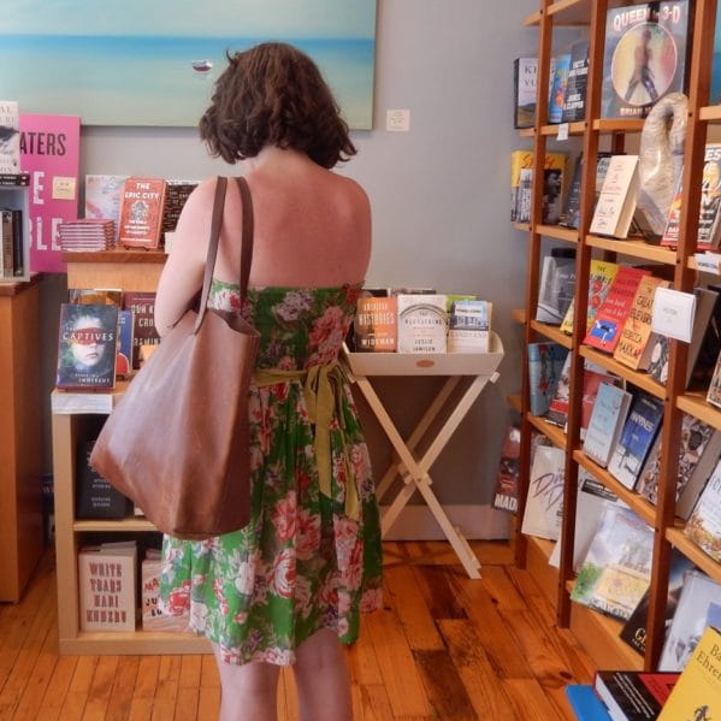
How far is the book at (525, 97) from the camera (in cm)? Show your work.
Endpoints: (525, 56), (525, 129)
Real span: about 26.0 cm
Span in the image = 129 - 56 = 73 px
Focal length: about 890 px
Distance from the camera = focal length * real span / span in the image = 890 * 26.0 / 73 = 317.0 cm
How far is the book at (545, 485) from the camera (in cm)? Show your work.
Endpoints: (553, 445), (539, 538)
Real span: about 33.1 cm
Span in the image = sqrt((553 - 539)^2 + (538 - 445)^2) = 94 px
Distance from the camera = focal length * real span / span in the image = 890 * 33.1 / 94 = 313.4 cm
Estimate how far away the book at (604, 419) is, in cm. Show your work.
Endpoints: (616, 385), (592, 461)
Real span: about 24.1 cm
Span in the image = sqrt((616 - 592)^2 + (461 - 385)^2) = 80 px
Distance from the camera = focal length * real span / span in the image = 890 * 24.1 / 80 = 268.1 cm
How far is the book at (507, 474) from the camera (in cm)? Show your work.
Endpoints: (513, 425), (505, 512)
Real span: about 33.0 cm
Span in the image = sqrt((513 - 505)^2 + (512 - 425)^2) = 87 px
Distance from the camera = focal length * real span / span in the image = 890 * 33.0 / 87 = 337.6 cm
